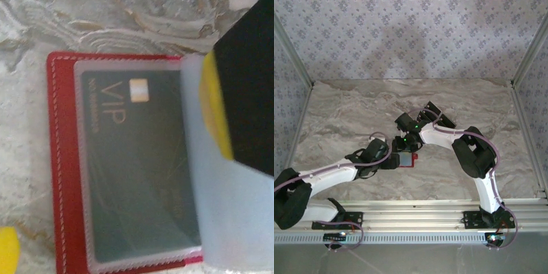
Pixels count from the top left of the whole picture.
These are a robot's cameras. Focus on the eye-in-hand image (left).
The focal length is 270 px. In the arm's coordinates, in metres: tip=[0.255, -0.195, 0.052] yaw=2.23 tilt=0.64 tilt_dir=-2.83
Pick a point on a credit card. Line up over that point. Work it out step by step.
Credit card: at (137, 182)
Going straight down, the gripper lands at: (134, 228)
Offset right in the picture ≈ 0.001 m
Offset up in the picture ≈ 0.021 m
Picture right, in the arm's axes = (cos(yaw), sin(yaw)) = (cos(2.23), sin(2.23)) = (-0.612, 0.790)
Picture up, in the arm's axes = (-sin(yaw), cos(yaw)) = (-0.790, -0.612)
Move = offset right · picture right + offset up · picture up = 0.001 · (-0.612, 0.790) + 0.021 · (-0.790, -0.612) = (-0.017, -0.012) m
Target = tip + move = (0.255, -0.195) + (-0.017, -0.012) = (0.238, -0.207) m
Length of the move = √((-0.017)² + (-0.012)²) = 0.021 m
Lined up already (within 0.02 m)? 0.021 ≥ 0.02, so no
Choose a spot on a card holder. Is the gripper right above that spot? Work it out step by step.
Card holder: at (66, 182)
Going straight down, the gripper lands at: (134, 228)
Offset right in the picture ≈ -0.030 m
Offset up in the picture ≈ 0.021 m
Picture right, in the arm's axes = (cos(yaw), sin(yaw)) = (cos(2.23), sin(2.23)) = (-0.612, 0.790)
Picture up, in the arm's axes = (-sin(yaw), cos(yaw)) = (-0.790, -0.612)
Move = offset right · picture right + offset up · picture up = -0.030 · (-0.612, 0.790) + 0.021 · (-0.790, -0.612) = (0.002, -0.037) m
Target = tip + move = (0.255, -0.195) + (0.002, -0.037) = (0.257, -0.232) m
Length of the move = √(0.002² + (-0.037)²) = 0.037 m
Lined up (within 0.02 m)? 0.037 ≥ 0.02, so no
